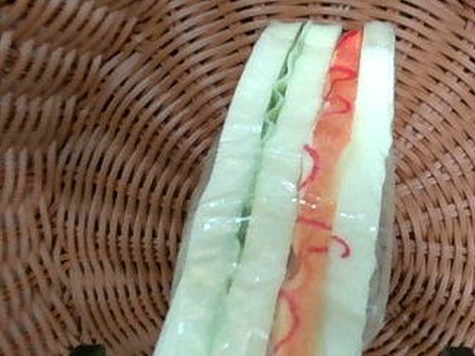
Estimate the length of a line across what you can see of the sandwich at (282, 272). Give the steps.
Physical span ≈ 5.1 cm
Endpoints: (180, 251), (375, 291)
Apparent span = √((375 - 180)² + (291 - 251)²) = 199 px
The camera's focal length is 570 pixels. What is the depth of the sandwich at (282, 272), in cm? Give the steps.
Distance = focal length × physical span / apparent span = 570 × 5.1 / 199 = 14.6 cm
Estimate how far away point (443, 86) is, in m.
0.216
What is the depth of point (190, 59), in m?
0.218
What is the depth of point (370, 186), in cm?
15.5
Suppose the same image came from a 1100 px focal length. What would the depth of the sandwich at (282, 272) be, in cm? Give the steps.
Distance = focal length × physical span / apparent span = 1100 × 5.1 / 199 = 28.2 cm
